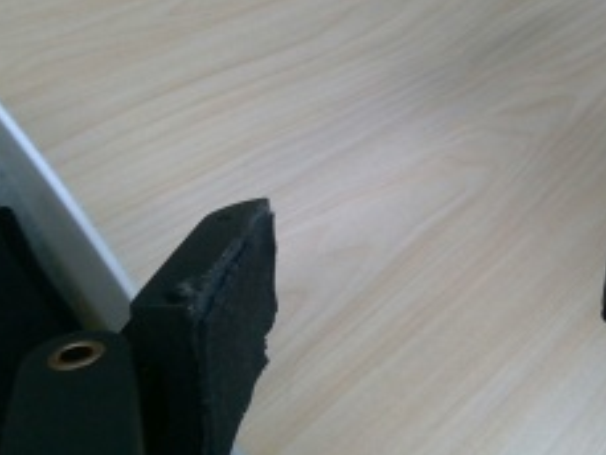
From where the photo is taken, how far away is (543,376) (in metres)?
0.274

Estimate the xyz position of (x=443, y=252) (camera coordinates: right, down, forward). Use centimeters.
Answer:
(7.5, 1.3, 29.8)

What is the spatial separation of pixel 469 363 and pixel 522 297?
0.050 m

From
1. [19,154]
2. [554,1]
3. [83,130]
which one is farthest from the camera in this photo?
[554,1]

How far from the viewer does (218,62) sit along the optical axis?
334 millimetres

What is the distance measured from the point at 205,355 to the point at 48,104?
27.0 centimetres

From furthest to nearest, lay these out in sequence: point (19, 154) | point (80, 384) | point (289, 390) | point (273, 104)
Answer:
point (273, 104)
point (289, 390)
point (19, 154)
point (80, 384)

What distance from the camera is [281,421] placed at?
0.249m

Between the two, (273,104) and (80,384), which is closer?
(80,384)

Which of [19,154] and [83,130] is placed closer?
[19,154]

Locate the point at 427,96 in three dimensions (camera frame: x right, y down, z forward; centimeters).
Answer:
(7.8, -8.2, 34.8)

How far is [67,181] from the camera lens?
0.286 m

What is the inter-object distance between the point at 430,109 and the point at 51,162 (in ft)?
0.679

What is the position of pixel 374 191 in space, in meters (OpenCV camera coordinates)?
(0.040, -0.019, 0.309)

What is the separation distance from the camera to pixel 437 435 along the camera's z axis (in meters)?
0.254

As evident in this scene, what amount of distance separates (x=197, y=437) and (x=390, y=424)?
0.646ft

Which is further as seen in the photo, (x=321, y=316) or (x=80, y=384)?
(x=321, y=316)

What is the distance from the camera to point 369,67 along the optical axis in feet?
1.153

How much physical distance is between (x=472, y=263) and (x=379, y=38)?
0.533 feet

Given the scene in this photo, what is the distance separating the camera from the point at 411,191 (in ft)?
1.027

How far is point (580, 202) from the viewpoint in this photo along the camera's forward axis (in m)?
0.328

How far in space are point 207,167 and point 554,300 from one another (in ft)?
0.641

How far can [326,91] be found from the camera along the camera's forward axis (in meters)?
0.337
